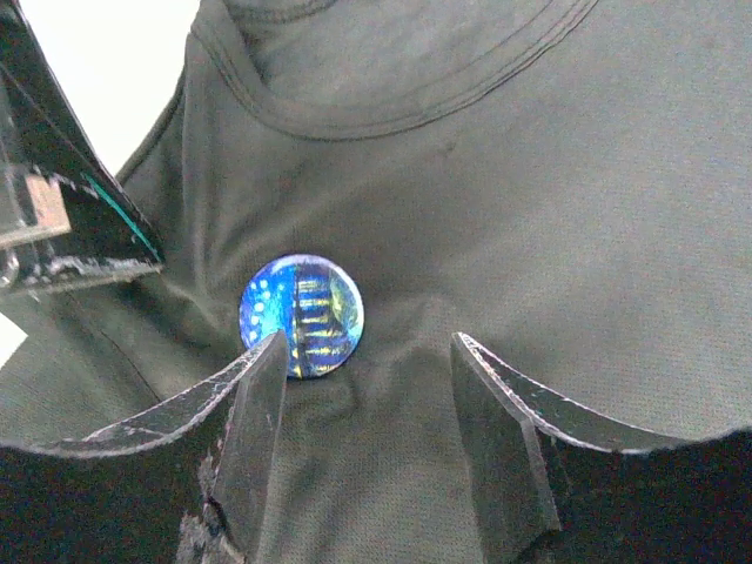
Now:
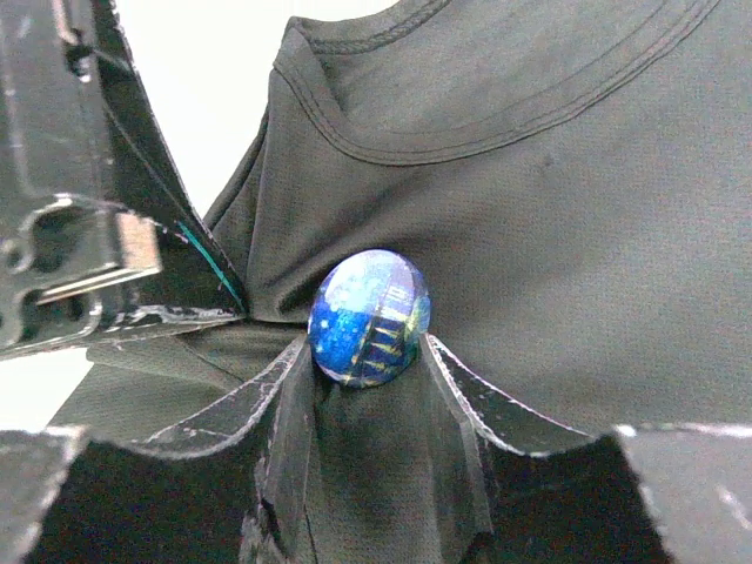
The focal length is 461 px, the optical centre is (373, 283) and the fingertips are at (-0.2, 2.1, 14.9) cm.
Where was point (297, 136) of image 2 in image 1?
[216, 103]
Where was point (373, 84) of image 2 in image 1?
[293, 54]
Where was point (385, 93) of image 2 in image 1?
[305, 65]
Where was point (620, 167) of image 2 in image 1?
[517, 149]
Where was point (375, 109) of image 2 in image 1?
[294, 81]
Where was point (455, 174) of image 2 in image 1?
[368, 153]
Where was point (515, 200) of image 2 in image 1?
[423, 179]
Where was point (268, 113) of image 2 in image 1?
[185, 76]
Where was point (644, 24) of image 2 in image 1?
[538, 15]
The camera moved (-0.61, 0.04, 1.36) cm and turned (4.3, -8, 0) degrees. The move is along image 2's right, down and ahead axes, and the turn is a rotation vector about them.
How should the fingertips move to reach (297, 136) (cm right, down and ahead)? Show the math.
In image 1: (216, 103)
Lens distortion: small, but there's too little parallax to triangulate reliably
Depth ≈ 17.4 cm
Right of the camera = (x − centre x) × depth ÷ focal length = (297 − 373) × 17.4 ÷ 461 = -2.9 cm
Down from the camera = (y − centre y) × depth ÷ focal length = (136 − 283) × 17.4 ÷ 461 = -5.5 cm
Offset = (right, down, depth) − fingertips = (-2.9, -5.5, 17.4) − (-0.2, 2.1, 14.9) = (-2.7, -7.6, 2.5) cm
Between the fingers? no
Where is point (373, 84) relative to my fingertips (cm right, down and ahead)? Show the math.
In image 1: (293, 54)
Lens distortion: small
With the camera's turn undone = (293, 54) rotated by (-4.3, 8, 0) degrees = (360, 99)
Parallax in y = 99 − 84 = 15 px
Pixels from centre = 99 − 283 = -184 px
Depth = (focal length × move down − pixels from centre × move ahead) ÷ parallax = (461 × 0.04 − (-184) × 1.36) ÷ 15 = (18.44 − (-250.24)) ÷ 15 = 268.68 ÷ 15 = 17.9 cm
Right of the camera = (x − centre x) × depth ÷ focal length = (373 − 373) × 17.9 ÷ 461 = 0.0 cm
Down from the camera = (y − centre y) × depth ÷ focal length = (84 − 283) × 17.9 ÷ 461 = -7.7 cm
Offset = (right, down, depth) − fingertips = (0.0, -7.7, 17.9) − (-0.2, 2.1, 14.9) = (0.2, -9.8, 3.0) cm
Between the fingers? no
